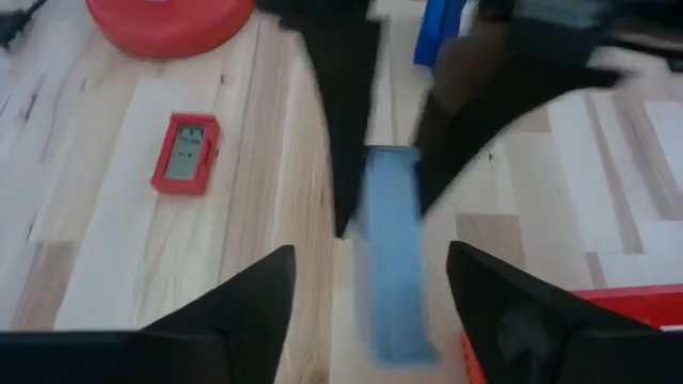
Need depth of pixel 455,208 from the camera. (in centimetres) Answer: Somewhere near 25.4 centimetres.
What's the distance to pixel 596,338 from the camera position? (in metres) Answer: Estimated at 0.053 metres.
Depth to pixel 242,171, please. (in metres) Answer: Roughly 0.264 metres.
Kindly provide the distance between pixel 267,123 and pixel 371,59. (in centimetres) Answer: They're about 21.3 centimetres apart.
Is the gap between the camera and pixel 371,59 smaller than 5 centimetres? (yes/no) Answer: No.
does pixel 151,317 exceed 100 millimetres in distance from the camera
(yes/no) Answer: Yes.
